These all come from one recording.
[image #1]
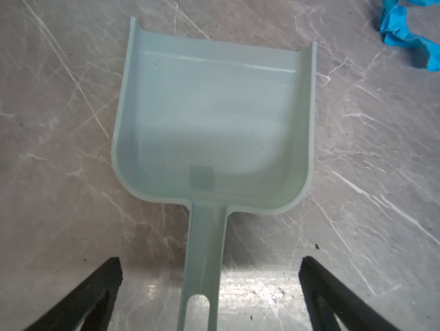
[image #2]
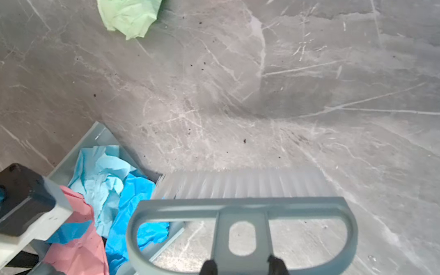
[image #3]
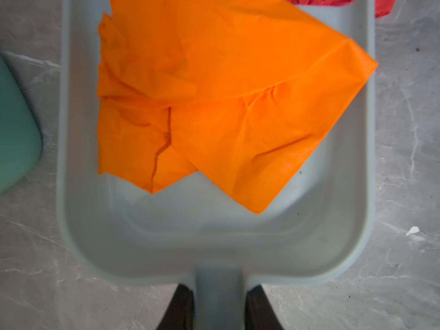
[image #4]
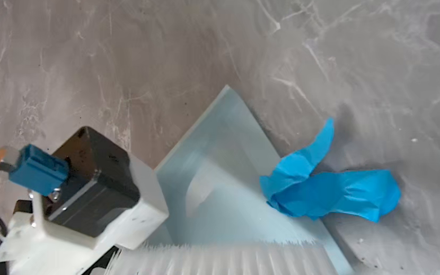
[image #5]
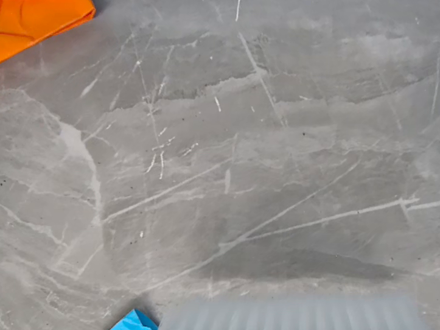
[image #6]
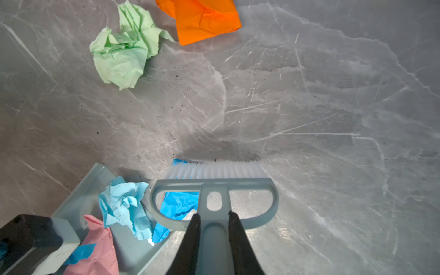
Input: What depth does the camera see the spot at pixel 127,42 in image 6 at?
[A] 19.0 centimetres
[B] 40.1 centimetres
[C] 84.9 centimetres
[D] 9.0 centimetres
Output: A
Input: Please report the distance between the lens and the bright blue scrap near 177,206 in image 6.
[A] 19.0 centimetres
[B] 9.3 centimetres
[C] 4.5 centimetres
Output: A
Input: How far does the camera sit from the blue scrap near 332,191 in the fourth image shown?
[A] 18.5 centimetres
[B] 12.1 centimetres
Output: A
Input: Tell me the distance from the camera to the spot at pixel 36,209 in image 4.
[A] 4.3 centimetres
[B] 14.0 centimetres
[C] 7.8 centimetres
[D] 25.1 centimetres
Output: B
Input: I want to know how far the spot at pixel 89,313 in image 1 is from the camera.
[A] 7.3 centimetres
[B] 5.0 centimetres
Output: A
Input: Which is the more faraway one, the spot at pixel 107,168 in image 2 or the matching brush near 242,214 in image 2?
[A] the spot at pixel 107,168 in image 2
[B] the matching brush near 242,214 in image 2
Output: A
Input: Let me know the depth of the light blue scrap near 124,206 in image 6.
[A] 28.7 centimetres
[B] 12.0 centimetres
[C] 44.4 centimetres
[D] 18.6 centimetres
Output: D
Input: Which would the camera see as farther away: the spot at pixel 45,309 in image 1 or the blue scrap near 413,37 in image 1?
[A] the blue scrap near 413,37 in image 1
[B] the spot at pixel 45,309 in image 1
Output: A
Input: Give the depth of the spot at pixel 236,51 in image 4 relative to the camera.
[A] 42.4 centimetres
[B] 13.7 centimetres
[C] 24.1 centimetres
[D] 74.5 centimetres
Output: C
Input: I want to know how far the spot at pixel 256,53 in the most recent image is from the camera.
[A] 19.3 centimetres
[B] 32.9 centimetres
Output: A
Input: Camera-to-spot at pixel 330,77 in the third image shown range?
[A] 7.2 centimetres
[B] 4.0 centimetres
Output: A
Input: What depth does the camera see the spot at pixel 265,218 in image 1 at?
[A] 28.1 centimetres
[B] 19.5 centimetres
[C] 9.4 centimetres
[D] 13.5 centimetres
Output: D
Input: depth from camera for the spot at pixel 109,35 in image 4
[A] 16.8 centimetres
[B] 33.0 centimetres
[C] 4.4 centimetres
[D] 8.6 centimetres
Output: B
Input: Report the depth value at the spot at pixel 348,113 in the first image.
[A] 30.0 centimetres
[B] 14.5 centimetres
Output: B
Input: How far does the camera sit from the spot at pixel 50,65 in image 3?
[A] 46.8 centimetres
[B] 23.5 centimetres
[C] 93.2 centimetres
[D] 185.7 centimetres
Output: B
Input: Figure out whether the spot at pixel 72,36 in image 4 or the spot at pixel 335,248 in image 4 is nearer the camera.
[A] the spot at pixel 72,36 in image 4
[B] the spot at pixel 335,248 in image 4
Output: B
